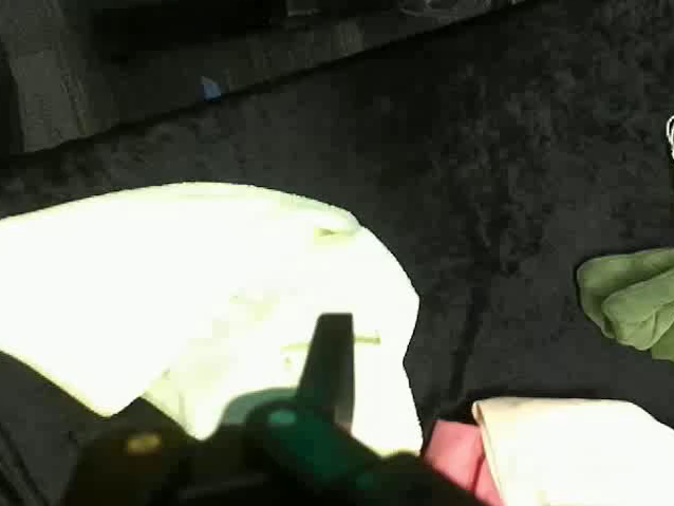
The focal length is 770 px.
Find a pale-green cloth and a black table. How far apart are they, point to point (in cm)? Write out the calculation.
Pale-green cloth: at (163, 292), depth ≈ 47.6 cm
Black table: at (501, 102), depth ≈ 54.5 cm
Difference across the image ≈ 25.0 cm
Depth difference = 54.5 − 47.6 = 6.9 cm
Straight-line distance = √(difference across the image² + depth difference²) = √(25.0² + 6.9²) = 25.9 cm
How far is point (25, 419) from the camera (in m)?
0.48
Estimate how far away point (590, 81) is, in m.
0.56
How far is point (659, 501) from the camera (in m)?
0.54
